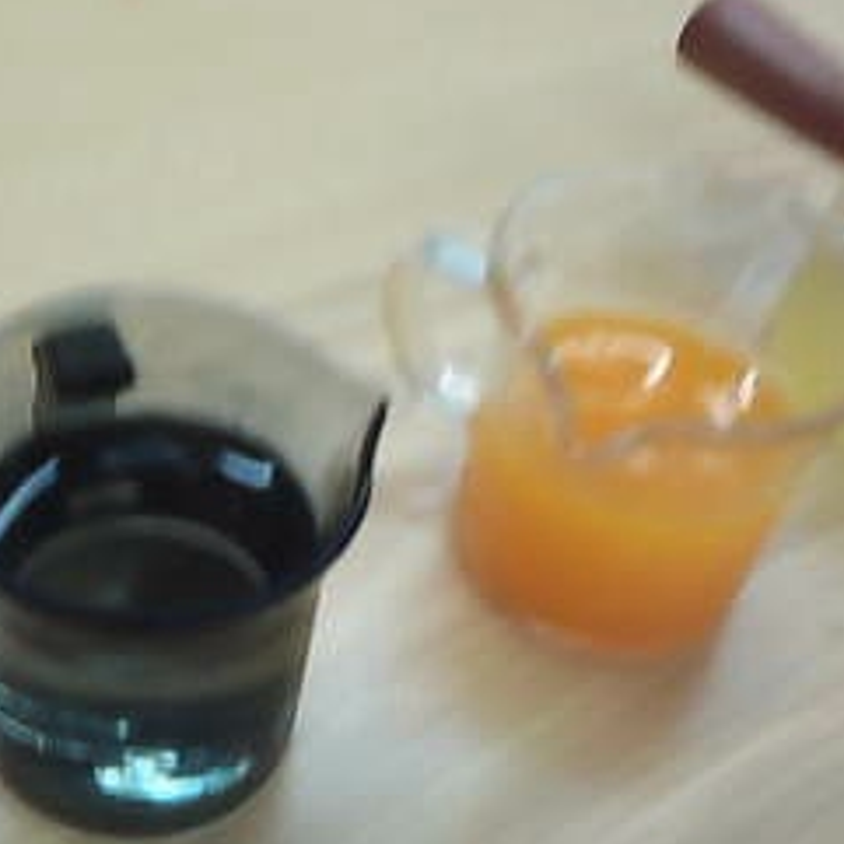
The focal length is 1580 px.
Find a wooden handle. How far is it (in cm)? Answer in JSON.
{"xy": [740, 36], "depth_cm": 30.8}
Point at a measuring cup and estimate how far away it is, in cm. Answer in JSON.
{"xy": [639, 404], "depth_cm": 24.2}
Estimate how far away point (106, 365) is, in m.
0.23
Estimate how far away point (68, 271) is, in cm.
31.3
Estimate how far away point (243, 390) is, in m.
0.22
